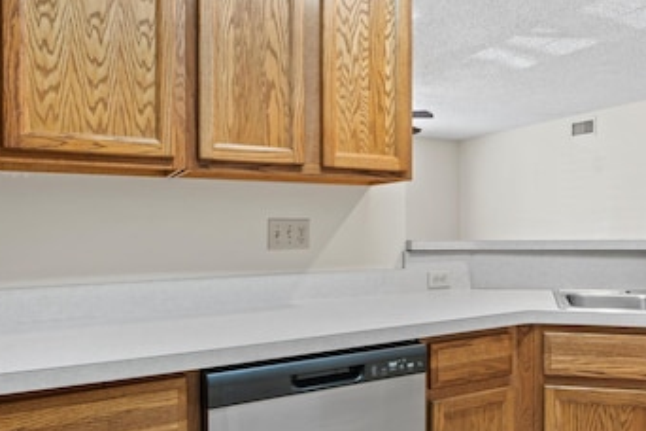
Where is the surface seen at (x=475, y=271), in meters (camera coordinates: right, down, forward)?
(0.67, 0.24, 2.66)

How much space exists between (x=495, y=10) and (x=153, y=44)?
2354 millimetres

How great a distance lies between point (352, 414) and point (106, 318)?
83 centimetres

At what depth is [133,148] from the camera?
5.90ft

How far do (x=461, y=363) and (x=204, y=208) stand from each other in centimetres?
101

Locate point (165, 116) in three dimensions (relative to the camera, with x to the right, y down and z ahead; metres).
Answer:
(-0.44, -0.28, 1.83)

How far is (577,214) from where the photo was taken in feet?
21.0

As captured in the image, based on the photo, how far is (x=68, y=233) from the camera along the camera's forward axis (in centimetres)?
200

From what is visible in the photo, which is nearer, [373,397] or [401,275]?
[373,397]

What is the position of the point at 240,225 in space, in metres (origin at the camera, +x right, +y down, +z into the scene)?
(-0.28, 0.04, 2.25)

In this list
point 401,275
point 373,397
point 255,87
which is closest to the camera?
point 373,397

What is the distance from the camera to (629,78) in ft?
16.0

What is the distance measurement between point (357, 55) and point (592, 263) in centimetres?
130

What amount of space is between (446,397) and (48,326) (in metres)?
1.15

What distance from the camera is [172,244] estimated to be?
2.14 m

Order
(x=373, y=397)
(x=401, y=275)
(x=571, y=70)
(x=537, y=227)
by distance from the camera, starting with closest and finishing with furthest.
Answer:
1. (x=373, y=397)
2. (x=401, y=275)
3. (x=571, y=70)
4. (x=537, y=227)

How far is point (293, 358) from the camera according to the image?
5.03 ft

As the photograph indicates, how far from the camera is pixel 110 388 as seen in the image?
4.45 ft

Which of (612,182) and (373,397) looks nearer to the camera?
(373,397)

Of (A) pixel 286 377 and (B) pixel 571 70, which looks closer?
(A) pixel 286 377

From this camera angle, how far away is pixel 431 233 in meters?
8.71

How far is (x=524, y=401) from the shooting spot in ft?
6.19

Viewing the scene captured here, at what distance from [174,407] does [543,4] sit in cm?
299
